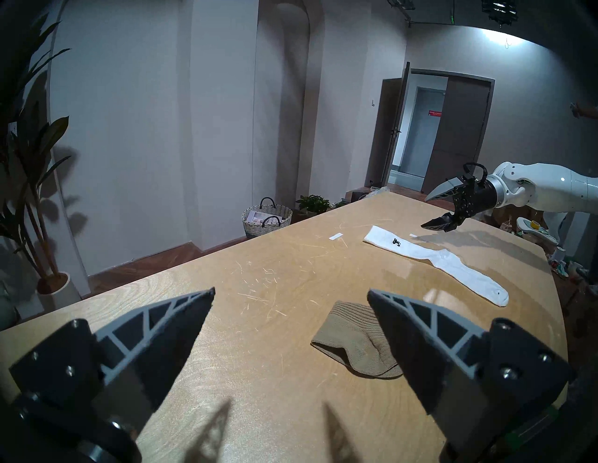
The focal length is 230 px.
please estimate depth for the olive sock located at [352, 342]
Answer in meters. 0.24
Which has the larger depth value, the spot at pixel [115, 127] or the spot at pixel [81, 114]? spot at pixel [115, 127]
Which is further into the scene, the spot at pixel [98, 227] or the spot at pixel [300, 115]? spot at pixel [300, 115]
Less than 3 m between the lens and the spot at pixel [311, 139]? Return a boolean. true
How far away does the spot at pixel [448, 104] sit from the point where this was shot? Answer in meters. 3.51
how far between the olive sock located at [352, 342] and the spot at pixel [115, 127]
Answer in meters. 1.66
